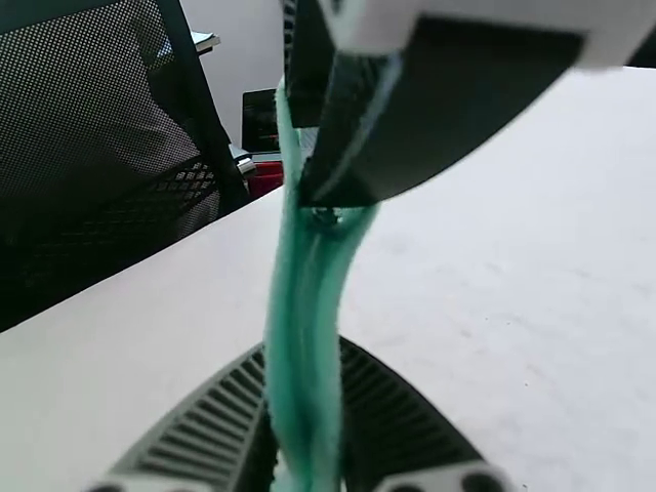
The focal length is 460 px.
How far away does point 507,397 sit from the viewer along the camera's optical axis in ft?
0.891

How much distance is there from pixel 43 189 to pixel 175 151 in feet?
0.646

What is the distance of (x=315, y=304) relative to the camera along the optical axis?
0.329 feet

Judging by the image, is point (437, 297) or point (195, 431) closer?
point (195, 431)

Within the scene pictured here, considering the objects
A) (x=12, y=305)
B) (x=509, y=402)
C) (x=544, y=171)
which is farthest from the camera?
(x=12, y=305)

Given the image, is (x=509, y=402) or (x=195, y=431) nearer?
(x=195, y=431)

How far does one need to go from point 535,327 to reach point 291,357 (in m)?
0.255

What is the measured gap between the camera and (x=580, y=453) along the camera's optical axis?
0.777 ft

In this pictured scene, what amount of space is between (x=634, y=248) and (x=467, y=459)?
330 millimetres

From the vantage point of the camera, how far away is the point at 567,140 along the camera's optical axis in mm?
491

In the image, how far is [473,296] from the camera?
0.343 metres

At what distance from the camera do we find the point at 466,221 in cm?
41.9

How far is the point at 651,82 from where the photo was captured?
0.555 m

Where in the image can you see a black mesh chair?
(93,134)

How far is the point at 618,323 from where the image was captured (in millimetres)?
295

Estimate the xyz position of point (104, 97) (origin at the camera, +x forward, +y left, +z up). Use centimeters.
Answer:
(66.2, 32.1, 21.2)

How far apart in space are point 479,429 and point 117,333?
0.313m

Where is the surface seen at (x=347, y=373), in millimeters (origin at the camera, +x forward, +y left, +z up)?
(109, -4, -30)
